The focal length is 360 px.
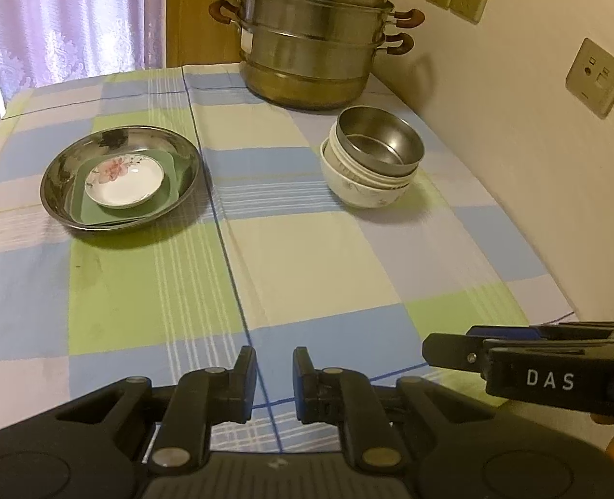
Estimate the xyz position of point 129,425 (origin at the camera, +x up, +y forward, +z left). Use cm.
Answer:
(-4.1, 6.9, 4.0)

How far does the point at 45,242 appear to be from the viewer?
13.67 inches

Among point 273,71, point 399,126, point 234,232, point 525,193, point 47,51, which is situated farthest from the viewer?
point 47,51

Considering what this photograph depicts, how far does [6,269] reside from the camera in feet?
1.021

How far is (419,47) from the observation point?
26.80 inches

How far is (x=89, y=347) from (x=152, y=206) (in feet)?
0.640

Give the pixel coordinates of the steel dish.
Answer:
(63,181)

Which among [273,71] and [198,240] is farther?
[273,71]

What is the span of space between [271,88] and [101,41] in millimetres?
1229

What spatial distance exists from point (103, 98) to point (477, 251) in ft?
2.332

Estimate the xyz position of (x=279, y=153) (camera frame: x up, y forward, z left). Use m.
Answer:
(0.147, 0.537, 0.041)

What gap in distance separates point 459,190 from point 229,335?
452 millimetres

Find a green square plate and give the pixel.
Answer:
(170, 190)

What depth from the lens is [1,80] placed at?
1.071 m

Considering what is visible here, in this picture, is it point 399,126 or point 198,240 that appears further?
point 399,126

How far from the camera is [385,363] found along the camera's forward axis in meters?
0.342

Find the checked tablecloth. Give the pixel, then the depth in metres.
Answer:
(314, 270), 0.403 metres

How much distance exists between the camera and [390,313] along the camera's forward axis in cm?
38.3

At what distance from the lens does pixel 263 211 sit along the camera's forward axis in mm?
448

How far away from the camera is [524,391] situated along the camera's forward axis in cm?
11.9
